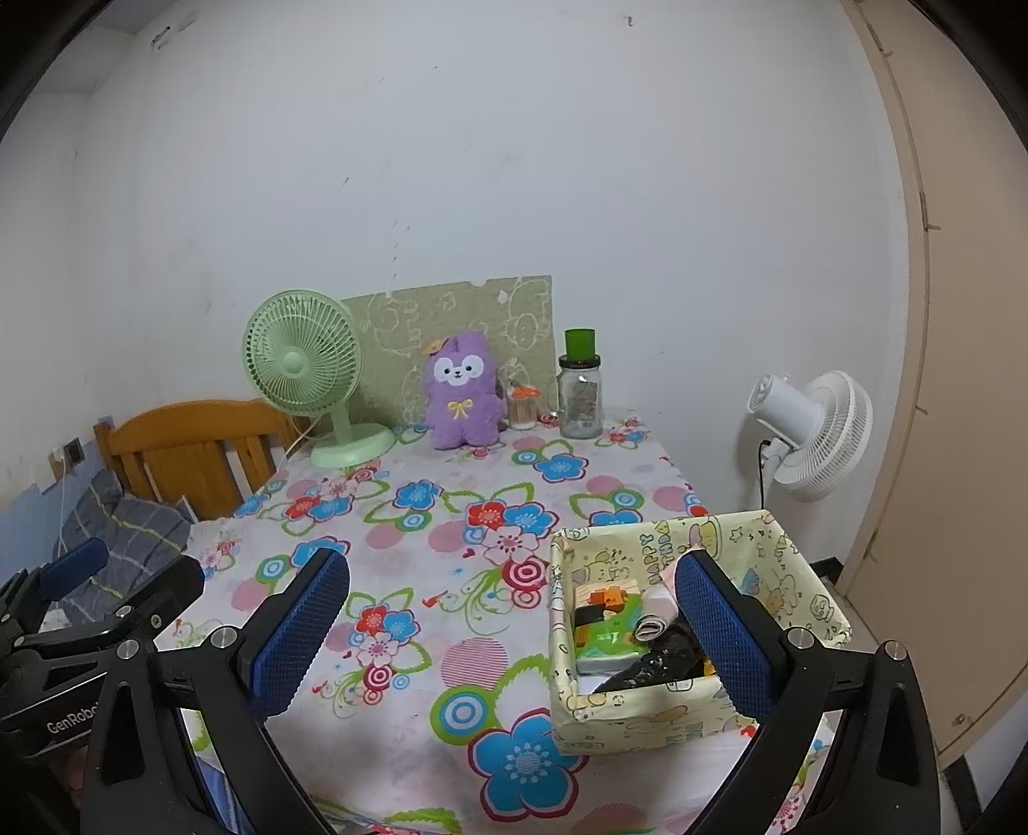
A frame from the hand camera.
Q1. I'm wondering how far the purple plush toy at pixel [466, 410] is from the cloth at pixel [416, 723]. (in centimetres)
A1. approximately 50.7 cm

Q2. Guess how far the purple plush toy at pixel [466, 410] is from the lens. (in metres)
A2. approximately 0.670 m

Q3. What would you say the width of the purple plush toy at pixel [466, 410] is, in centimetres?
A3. approximately 12.4 cm

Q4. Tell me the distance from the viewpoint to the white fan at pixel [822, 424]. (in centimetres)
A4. approximately 59.2 cm

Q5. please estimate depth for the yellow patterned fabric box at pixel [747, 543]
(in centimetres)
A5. approximately 29.5 cm

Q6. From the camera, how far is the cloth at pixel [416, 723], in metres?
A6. approximately 0.240 m

